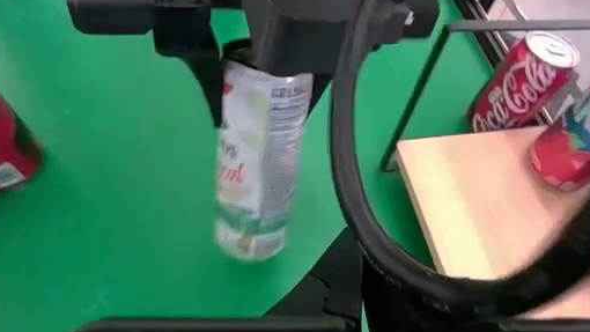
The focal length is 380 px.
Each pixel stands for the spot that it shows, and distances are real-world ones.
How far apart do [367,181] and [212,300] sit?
194 millimetres

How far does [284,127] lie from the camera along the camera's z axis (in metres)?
0.230

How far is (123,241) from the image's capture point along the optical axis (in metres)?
0.343

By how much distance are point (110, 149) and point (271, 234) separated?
21.1 cm

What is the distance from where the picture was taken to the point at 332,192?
38.8 centimetres

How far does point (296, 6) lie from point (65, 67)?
1.337ft

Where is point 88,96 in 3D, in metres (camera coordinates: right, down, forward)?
(-0.223, -0.075, 0.427)

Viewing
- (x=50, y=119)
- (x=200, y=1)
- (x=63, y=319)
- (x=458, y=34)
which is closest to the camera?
(x=200, y=1)

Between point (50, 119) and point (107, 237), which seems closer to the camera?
point (107, 237)

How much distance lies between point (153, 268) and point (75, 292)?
0.060 meters

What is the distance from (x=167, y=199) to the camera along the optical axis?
0.368 meters

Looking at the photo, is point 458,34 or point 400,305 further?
point 458,34

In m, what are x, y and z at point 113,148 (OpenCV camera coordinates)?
(-0.182, -0.017, 0.394)

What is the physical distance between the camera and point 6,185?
35.1 centimetres

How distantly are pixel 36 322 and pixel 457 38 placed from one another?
596 mm

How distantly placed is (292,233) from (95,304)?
173 millimetres

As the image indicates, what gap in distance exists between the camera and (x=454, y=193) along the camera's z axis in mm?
342

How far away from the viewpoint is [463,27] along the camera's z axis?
25.8 cm

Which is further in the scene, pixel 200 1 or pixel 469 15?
pixel 469 15

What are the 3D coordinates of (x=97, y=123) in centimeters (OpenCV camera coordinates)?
(-20.5, -4.4, 40.9)

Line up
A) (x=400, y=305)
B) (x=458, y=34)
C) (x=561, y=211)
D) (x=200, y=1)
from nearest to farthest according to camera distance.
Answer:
1. (x=400, y=305)
2. (x=200, y=1)
3. (x=561, y=211)
4. (x=458, y=34)

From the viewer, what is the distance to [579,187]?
1.119 feet

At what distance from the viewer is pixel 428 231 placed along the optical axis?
321 millimetres
